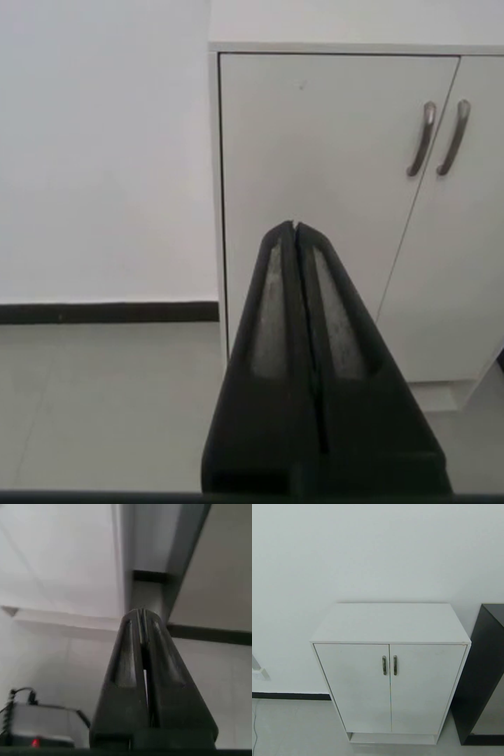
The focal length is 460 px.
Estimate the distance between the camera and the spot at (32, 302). Estimated at 1.236 meters.
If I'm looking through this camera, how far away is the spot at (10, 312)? Maybe 1.247 meters.
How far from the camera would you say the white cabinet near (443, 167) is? It's 0.614 meters away.
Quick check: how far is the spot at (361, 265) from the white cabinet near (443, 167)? Close to 0.202 meters.
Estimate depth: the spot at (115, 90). 0.845 meters.
